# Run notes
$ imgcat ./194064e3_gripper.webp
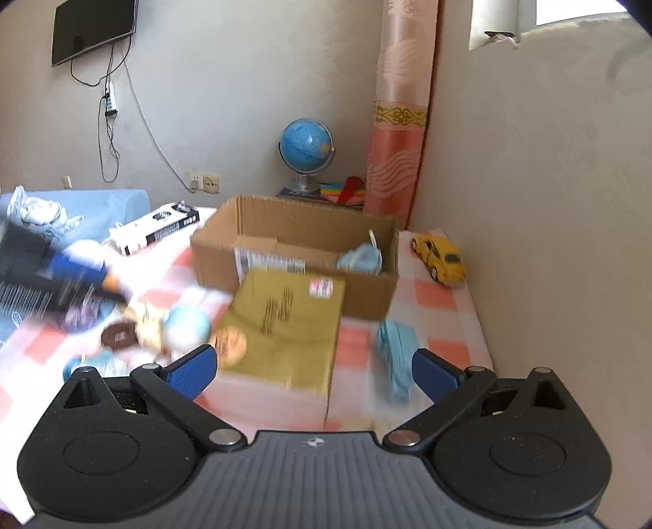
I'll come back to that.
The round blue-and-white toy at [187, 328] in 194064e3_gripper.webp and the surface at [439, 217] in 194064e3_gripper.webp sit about 0.544 m from each other.
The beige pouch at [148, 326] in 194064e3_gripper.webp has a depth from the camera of 0.263 m.
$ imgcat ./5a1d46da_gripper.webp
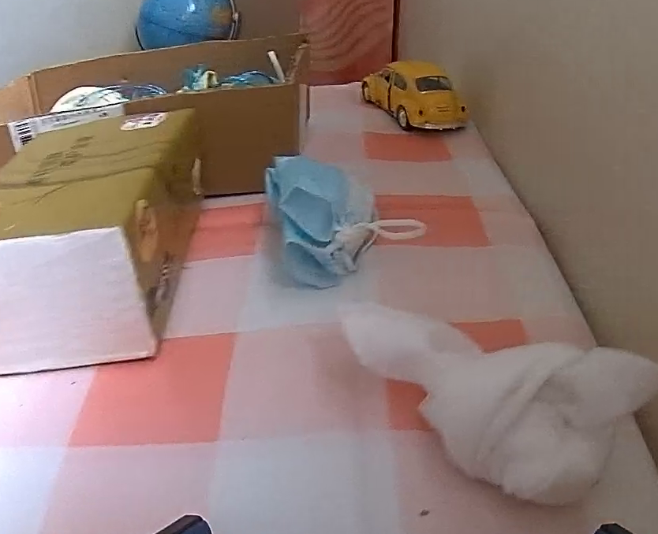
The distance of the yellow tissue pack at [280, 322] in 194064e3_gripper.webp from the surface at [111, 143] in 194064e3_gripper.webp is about 1.705 m.
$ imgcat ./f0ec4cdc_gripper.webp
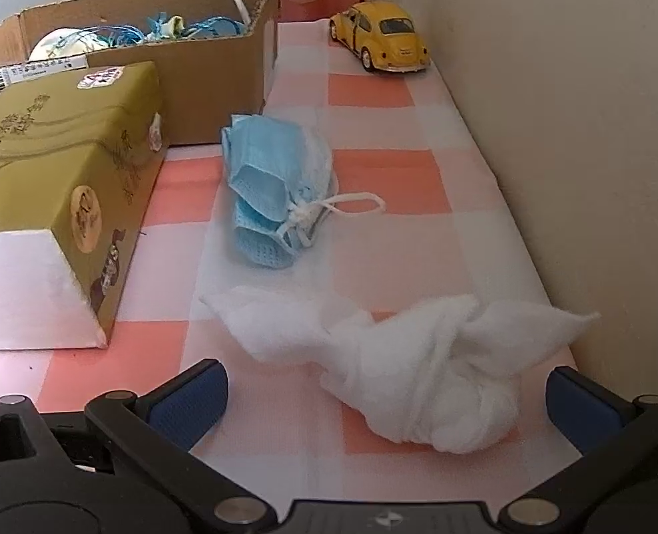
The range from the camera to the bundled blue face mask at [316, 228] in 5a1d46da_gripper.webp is 0.240 m.
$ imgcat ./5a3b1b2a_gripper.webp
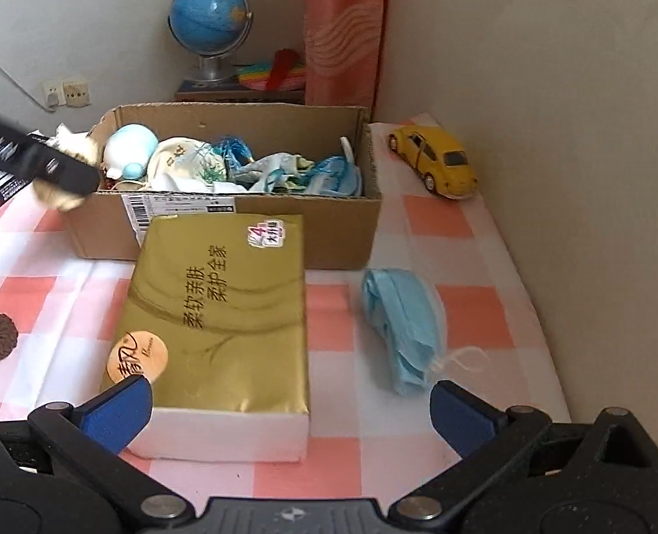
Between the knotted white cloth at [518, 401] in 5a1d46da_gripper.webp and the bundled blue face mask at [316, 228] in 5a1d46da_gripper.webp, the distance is 0.122 m.
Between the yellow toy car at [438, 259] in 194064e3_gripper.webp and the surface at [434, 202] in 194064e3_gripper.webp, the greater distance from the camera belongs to the surface at [434, 202] in 194064e3_gripper.webp.
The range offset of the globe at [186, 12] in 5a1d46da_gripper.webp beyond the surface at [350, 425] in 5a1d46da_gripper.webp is 0.861 m.
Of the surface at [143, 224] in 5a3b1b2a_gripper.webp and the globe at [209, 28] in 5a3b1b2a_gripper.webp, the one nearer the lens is the surface at [143, 224] in 5a3b1b2a_gripper.webp.
